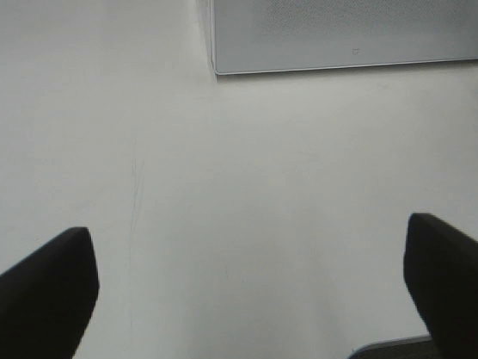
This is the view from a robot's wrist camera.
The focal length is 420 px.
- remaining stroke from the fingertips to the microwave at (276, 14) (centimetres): 38.7
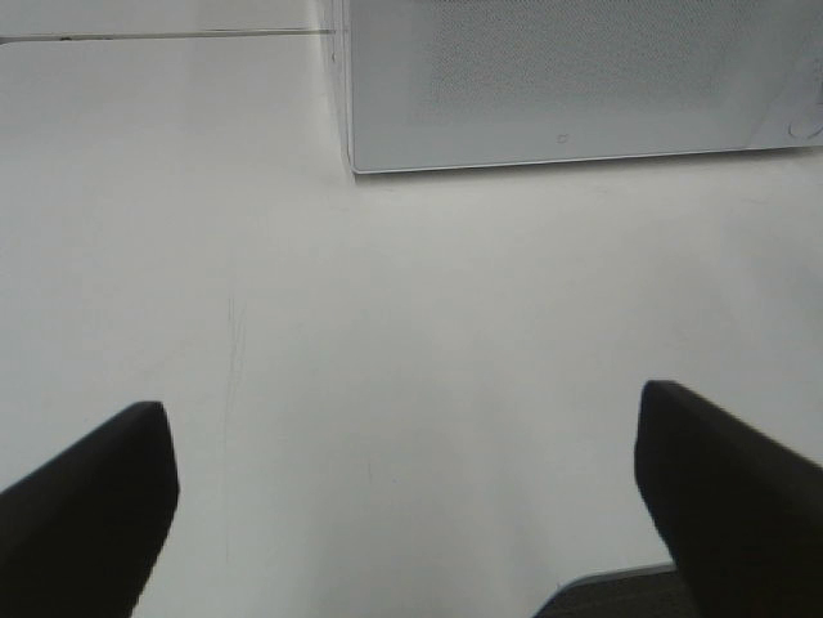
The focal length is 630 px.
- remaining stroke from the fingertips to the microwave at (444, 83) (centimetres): 38.6
